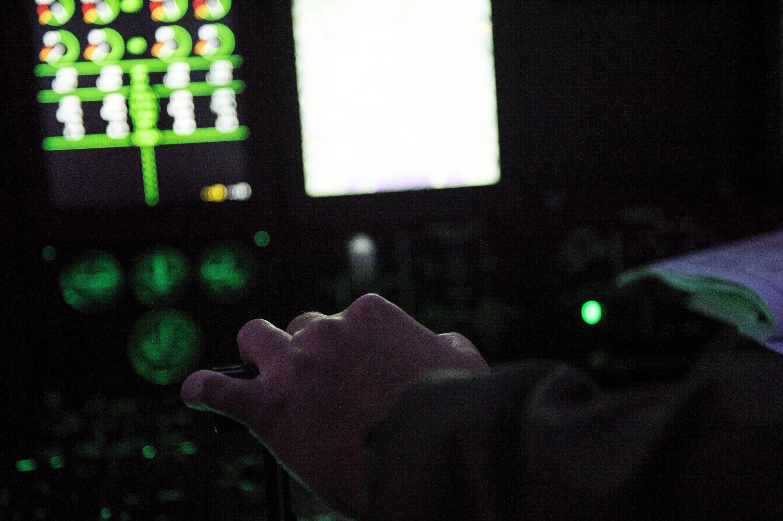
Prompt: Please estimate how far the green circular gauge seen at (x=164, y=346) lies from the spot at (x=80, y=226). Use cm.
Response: 10.9 centimetres

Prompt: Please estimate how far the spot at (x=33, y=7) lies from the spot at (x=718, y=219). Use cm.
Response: 51.7 centimetres

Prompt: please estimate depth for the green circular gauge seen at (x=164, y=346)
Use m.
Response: 0.534 metres

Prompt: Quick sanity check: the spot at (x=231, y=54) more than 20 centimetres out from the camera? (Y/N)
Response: Y

